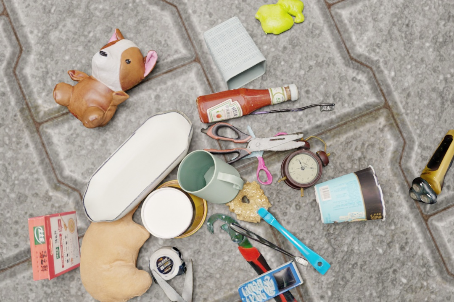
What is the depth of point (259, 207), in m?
0.750
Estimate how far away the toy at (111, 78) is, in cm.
75.7
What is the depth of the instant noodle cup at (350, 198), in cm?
76.4
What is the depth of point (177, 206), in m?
0.683
